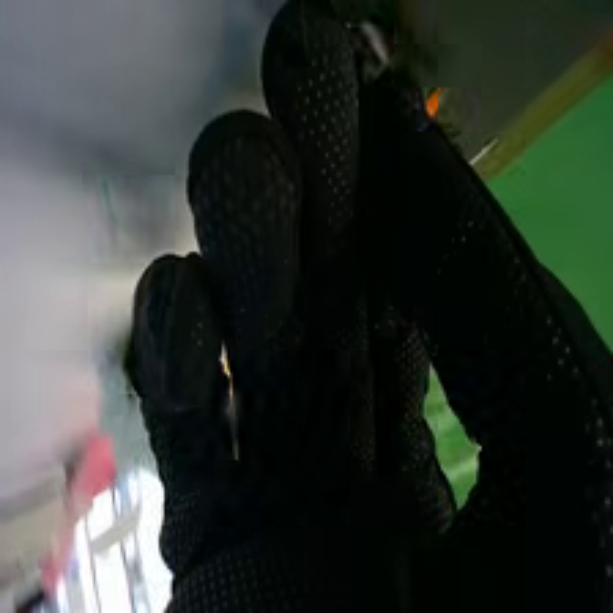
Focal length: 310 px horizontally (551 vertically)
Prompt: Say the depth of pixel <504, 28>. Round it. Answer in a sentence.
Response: The estimated depth of pixel <504, 28> from the camera is 13 centimetres.

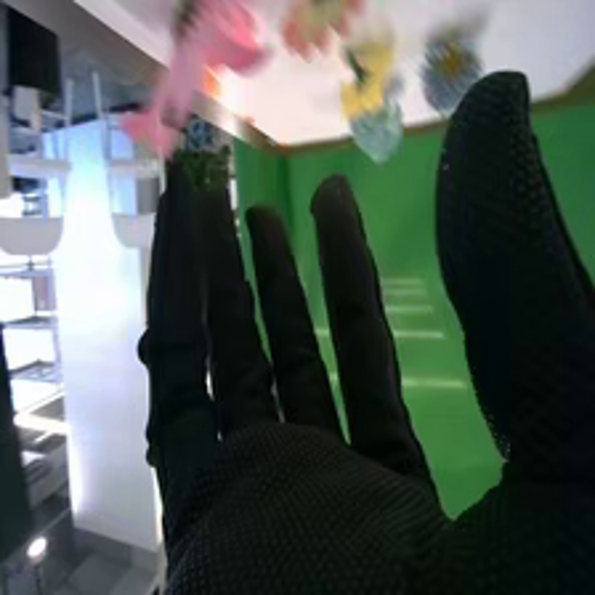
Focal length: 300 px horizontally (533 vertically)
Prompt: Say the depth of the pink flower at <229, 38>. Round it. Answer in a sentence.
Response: The estimated depth of the pink flower at <229, 38> from the camera is 15 centimetres.

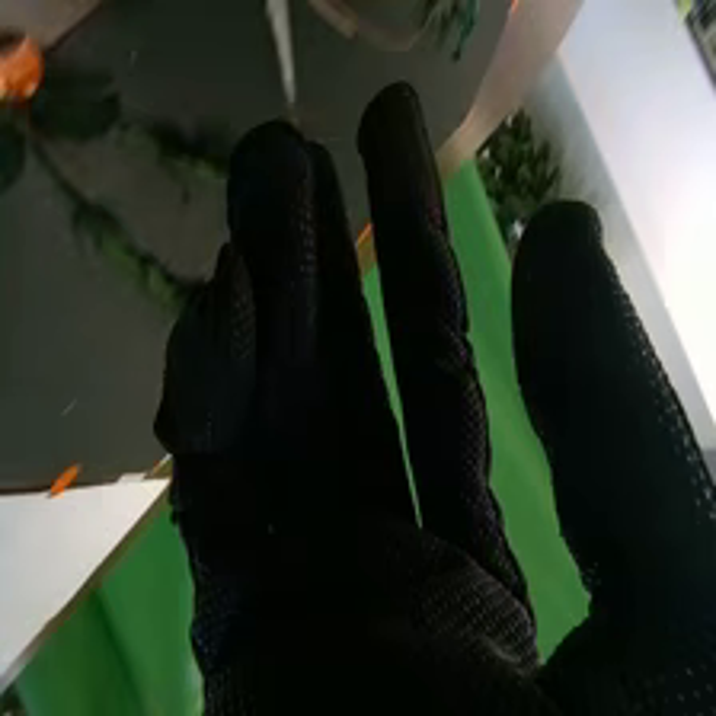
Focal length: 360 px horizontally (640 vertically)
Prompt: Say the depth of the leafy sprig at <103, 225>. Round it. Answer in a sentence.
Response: The estimated depth of the leafy sprig at <103, 225> from the camera is 15 centimetres.

